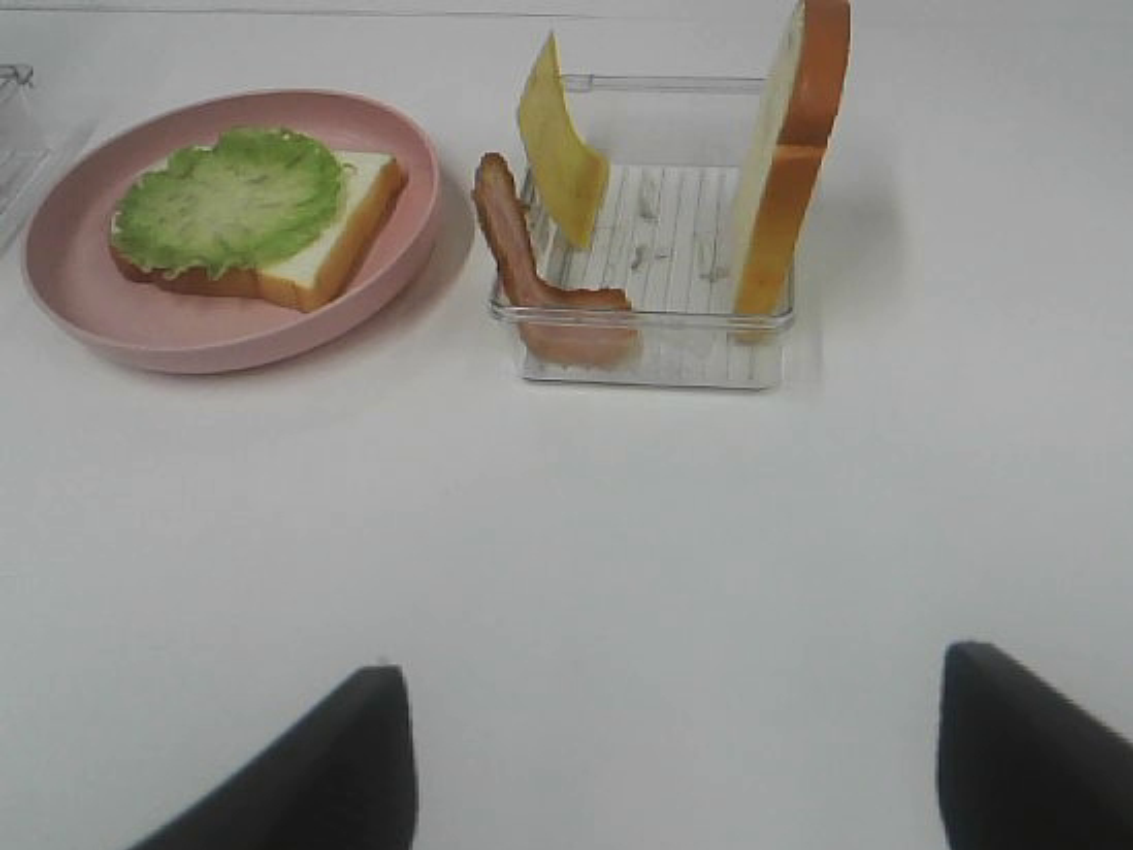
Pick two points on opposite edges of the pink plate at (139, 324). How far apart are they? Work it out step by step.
True size ~ 19.9 cm
Opposite edges: (32, 290), (438, 174)
Apparent size = sqrt((438 - 32)**2 + (290 - 174)**2) = 422 px
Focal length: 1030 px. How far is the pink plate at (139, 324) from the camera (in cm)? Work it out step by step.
Depth = focal length * true size / apparent size = 1030 * 19.9 / 422 = 48.6 cm
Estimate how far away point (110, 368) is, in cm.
49.2
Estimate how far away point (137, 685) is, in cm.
38.7
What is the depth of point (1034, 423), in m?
0.456
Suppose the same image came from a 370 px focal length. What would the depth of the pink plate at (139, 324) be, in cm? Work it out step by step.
Depth = focal length * true size / apparent size = 370 * 19.9 / 422 = 17.4 cm
